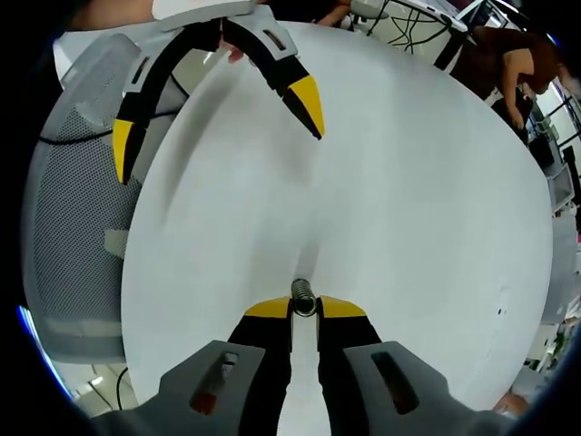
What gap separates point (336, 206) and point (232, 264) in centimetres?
11.2

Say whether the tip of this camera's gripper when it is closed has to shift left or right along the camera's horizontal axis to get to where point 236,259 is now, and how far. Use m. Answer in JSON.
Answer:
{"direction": "left", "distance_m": 0.061}

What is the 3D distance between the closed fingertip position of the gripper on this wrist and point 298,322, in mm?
51

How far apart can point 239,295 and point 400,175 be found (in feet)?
0.687

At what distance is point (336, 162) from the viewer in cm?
19.1

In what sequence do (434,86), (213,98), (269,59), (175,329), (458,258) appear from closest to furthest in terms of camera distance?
(269,59)
(175,329)
(458,258)
(213,98)
(434,86)

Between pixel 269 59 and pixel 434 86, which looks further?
pixel 434 86

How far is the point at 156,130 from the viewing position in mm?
189

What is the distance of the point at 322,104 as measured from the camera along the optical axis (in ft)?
0.677

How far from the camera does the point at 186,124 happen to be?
0.641 feet

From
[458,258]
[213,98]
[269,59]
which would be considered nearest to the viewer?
[269,59]

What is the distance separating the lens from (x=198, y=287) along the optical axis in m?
0.160

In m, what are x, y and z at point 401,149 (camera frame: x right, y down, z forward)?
(0.124, -0.079, 0.199)

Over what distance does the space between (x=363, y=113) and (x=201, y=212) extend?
21.8cm

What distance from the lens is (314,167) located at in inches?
7.41

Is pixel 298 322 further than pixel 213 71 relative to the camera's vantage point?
No

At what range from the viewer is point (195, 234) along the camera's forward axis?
0.170 m

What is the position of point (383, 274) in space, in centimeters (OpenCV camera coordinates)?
(8.4, 5.9, 17.0)

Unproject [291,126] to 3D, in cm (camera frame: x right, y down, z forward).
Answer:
(-0.7, -9.7, 19.7)

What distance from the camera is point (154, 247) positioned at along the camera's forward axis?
0.542 ft

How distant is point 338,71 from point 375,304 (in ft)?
1.007

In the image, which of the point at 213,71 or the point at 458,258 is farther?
the point at 213,71

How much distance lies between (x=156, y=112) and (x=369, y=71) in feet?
1.055

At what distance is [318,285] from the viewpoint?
0.545 ft

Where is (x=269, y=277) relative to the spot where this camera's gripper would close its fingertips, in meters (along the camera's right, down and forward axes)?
(-0.030, -0.005, 0.041)

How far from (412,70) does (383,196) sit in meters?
0.295

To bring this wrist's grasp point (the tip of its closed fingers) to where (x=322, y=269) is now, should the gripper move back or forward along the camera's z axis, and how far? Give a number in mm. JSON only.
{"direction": "forward", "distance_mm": 44}
